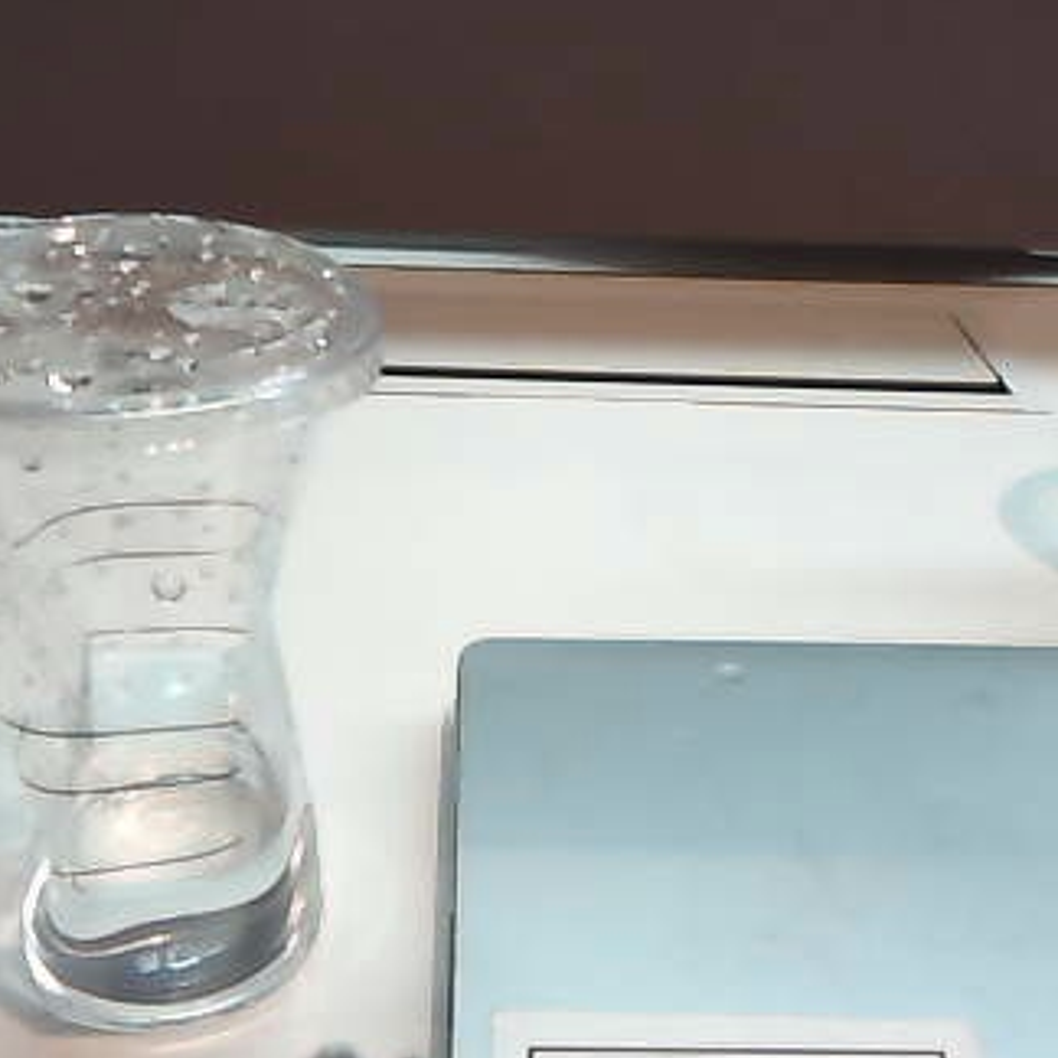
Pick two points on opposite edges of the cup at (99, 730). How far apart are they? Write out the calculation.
Physical size ≈ 16.2 cm
Edges: (99, 217), (99, 1026)
Size in the image = 1026 - 217 = 809 px
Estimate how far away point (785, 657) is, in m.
0.40
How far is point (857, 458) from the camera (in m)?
0.56
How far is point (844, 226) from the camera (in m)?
0.72
